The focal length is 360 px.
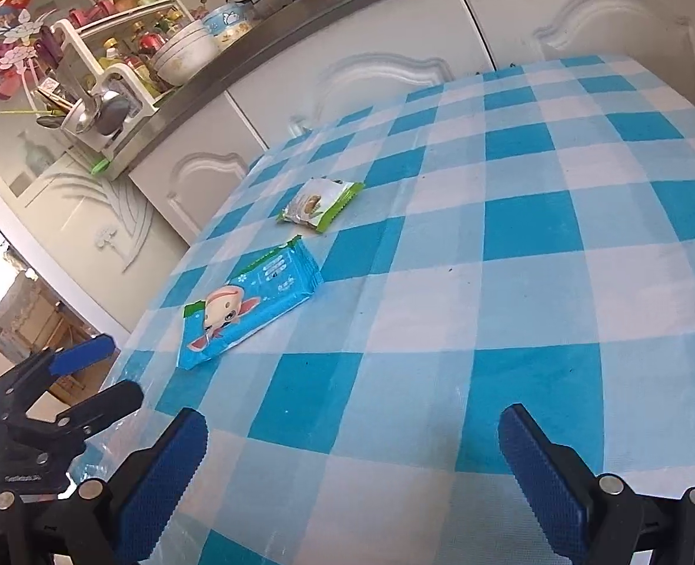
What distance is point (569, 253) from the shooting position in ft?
0.53

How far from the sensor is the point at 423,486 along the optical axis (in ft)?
0.39

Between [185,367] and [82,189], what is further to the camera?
[82,189]

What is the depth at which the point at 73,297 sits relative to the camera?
660 mm

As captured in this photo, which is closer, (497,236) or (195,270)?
(497,236)

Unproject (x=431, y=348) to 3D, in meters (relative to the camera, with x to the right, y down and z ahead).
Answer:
(0.039, 0.031, 0.165)

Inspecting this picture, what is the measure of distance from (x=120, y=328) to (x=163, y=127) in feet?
1.58

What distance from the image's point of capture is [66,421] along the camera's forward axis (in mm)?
129

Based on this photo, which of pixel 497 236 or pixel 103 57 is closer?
pixel 497 236

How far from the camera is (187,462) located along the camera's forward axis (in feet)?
0.29

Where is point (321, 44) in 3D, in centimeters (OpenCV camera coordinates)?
(-4.0, -35.8, 45.8)

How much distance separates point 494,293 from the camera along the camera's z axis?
16.8 cm

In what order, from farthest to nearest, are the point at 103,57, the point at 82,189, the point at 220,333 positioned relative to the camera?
the point at 82,189 → the point at 103,57 → the point at 220,333

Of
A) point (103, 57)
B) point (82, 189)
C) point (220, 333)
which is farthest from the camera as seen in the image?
point (82, 189)

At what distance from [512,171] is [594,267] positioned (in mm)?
111

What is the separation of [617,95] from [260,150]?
57.5 centimetres

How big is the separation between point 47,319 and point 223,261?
8.454 ft

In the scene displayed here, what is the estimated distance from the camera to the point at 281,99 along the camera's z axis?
0.55 m

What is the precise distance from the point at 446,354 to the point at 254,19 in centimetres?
89.3

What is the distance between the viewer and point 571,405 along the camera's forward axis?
0.369 feet

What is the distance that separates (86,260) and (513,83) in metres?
0.94

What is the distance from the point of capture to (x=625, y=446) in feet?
0.29

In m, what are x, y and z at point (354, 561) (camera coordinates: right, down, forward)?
(0.002, 0.106, 0.108)
